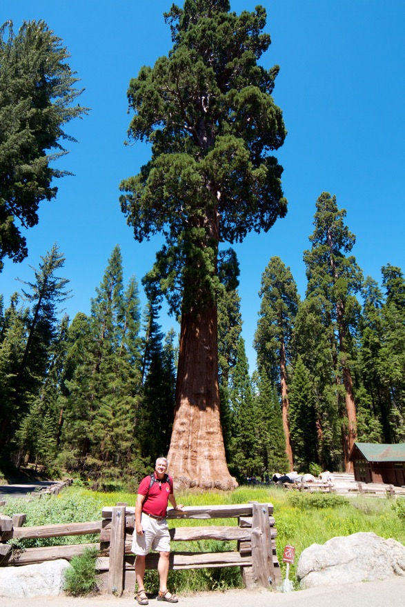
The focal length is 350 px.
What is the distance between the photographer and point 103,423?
16.2 m

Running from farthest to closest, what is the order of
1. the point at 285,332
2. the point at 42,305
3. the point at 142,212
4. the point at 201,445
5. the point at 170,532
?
the point at 285,332, the point at 42,305, the point at 142,212, the point at 201,445, the point at 170,532

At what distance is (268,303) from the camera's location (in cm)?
4006

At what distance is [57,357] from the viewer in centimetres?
4450

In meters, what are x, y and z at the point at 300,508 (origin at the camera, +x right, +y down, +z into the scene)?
(2.66, 5.55, 9.55)

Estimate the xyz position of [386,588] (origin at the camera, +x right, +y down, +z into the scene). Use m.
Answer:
(2.28, 3.54, 4.38)

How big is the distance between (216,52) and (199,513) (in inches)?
740

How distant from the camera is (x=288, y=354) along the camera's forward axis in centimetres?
4241

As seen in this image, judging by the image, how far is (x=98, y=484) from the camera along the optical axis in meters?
15.1

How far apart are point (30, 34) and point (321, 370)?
30.3m

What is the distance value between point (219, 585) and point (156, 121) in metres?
16.7

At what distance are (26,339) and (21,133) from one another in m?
19.0

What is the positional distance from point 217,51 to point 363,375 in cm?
3174

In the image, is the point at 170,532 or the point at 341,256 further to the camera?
the point at 341,256

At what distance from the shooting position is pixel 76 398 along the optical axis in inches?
787

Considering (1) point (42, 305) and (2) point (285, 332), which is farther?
(2) point (285, 332)

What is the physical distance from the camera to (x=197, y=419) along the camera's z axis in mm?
12906

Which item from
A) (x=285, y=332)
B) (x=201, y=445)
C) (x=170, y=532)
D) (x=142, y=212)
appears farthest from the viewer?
(x=285, y=332)

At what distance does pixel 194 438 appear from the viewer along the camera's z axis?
496 inches

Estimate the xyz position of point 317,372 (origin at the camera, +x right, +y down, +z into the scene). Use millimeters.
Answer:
(11106, 6683, 33938)

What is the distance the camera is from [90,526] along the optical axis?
454 cm

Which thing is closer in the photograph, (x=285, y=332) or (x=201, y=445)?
(x=201, y=445)

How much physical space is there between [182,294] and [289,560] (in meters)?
10.00
